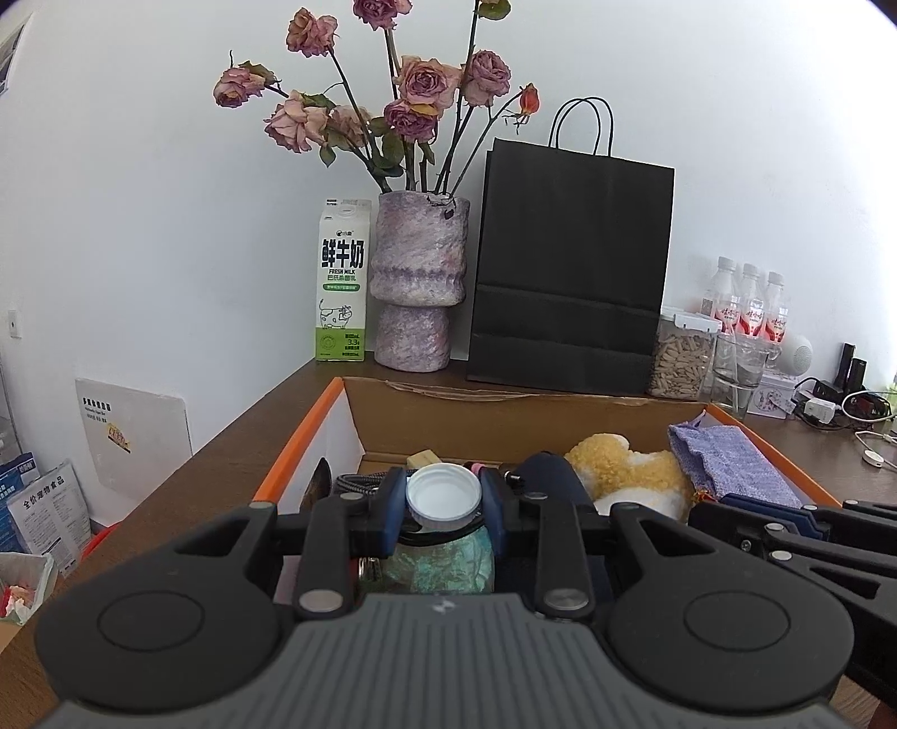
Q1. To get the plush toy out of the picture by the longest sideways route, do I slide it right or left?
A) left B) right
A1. A

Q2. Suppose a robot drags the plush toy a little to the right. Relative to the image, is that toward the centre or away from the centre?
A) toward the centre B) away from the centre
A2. B

